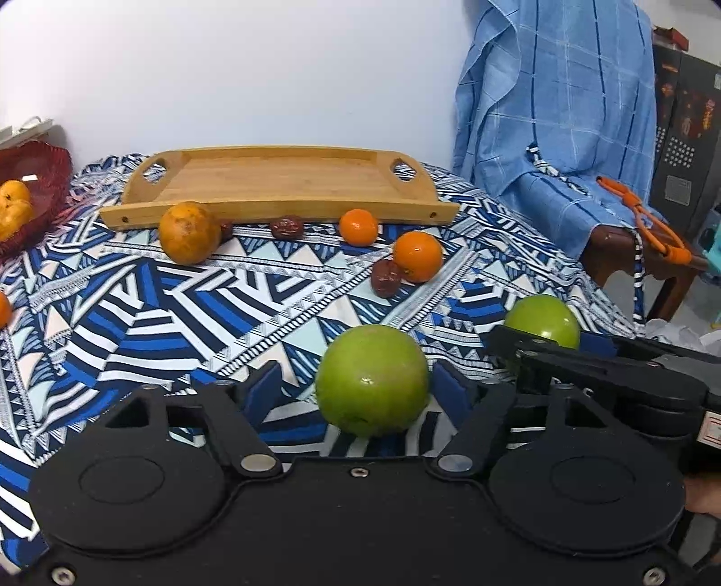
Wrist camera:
width of the tangerine near (417, 251) in scene:
0.035 m
3D dist the patterned cloth near (106, 318) to the tangerine near (417, 251):
0.237 m
the blue checked cloth near (557, 100) vs the patterned cloth near (106, 318) closest:
the patterned cloth
